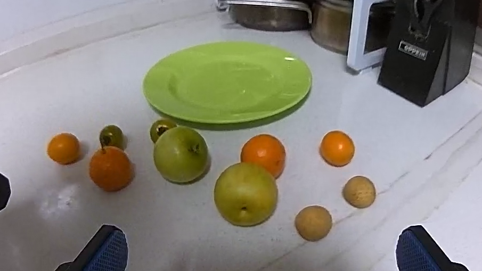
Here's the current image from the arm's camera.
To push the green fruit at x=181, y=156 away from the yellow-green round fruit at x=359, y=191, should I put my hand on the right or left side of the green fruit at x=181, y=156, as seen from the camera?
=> Right.
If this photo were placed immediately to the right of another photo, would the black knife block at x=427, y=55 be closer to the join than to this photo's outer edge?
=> No.
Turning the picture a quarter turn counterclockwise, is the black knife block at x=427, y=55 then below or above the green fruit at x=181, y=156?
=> Above.
